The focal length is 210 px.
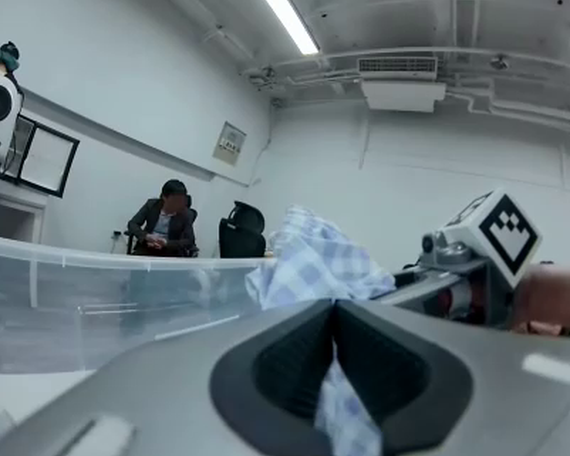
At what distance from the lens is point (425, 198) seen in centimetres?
215.0

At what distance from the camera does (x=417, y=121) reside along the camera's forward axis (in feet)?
7.247

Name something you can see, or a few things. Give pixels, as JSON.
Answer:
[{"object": "cloth", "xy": [346, 418]}]

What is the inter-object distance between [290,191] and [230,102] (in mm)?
1592

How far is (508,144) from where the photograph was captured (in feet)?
5.105

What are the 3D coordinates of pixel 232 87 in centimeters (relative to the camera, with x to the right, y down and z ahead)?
(-84.8, -200.2, 273.2)

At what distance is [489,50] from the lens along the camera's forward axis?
2.945 feet

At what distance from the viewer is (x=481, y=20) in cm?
93.4

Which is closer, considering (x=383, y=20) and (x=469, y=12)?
(x=469, y=12)

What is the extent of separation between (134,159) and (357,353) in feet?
9.601

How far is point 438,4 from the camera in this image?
976 millimetres

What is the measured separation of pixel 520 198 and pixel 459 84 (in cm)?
150.5

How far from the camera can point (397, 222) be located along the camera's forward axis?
2.333 metres

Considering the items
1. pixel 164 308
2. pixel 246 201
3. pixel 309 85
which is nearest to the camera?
pixel 164 308

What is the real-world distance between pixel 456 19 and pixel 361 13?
3.415 ft

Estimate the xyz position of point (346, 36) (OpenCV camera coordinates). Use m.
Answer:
(0.647, -2.311, 1.880)

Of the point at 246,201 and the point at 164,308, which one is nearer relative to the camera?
the point at 164,308

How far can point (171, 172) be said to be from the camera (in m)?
2.638
